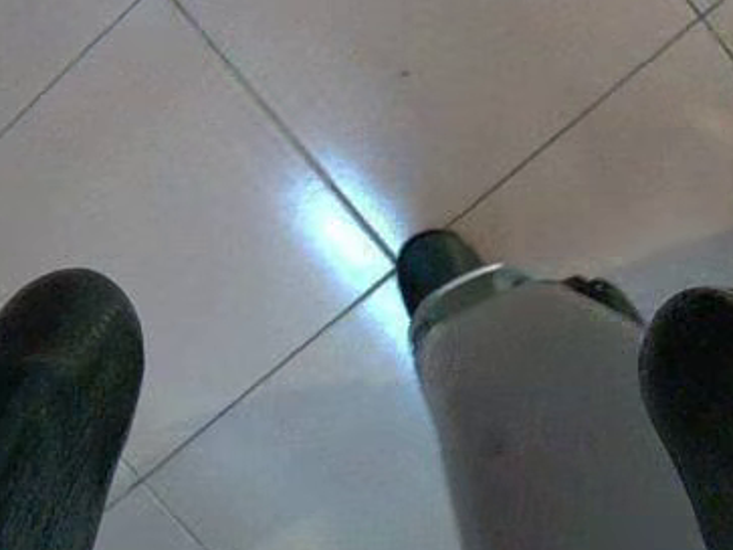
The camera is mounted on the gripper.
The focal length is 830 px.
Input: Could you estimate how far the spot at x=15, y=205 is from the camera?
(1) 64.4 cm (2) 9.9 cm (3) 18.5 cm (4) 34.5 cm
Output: (1)
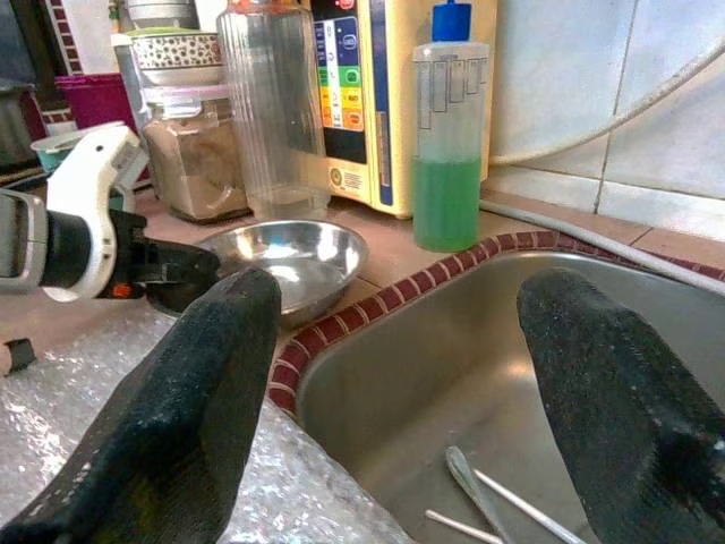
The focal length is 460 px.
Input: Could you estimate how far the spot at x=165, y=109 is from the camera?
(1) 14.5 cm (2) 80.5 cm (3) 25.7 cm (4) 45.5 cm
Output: (4)
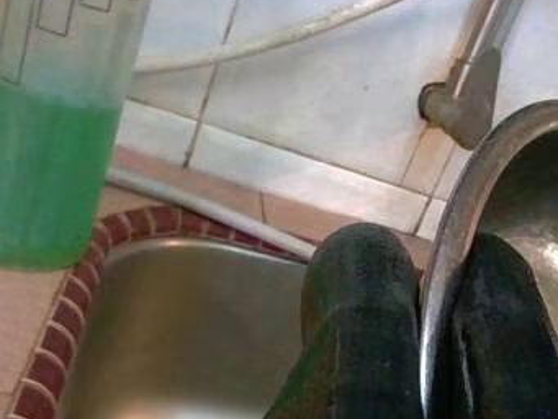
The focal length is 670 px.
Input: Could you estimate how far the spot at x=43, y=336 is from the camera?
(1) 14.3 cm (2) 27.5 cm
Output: (2)
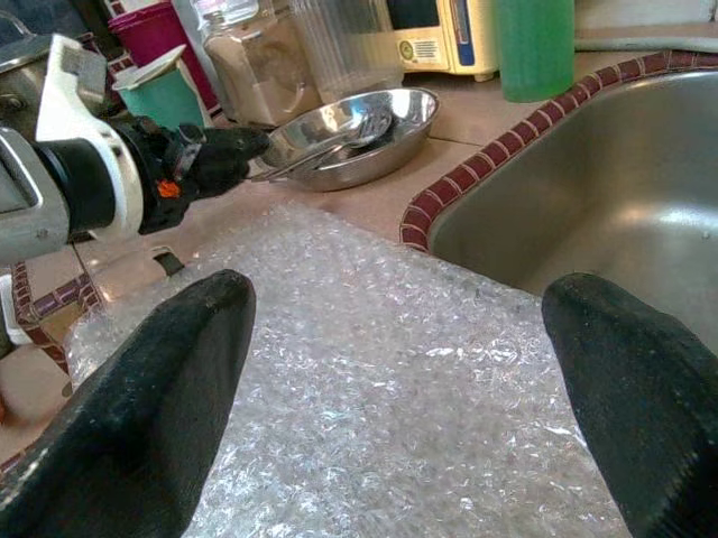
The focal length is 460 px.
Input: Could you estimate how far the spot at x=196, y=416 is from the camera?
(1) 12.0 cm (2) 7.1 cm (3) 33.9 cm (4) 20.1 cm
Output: (2)
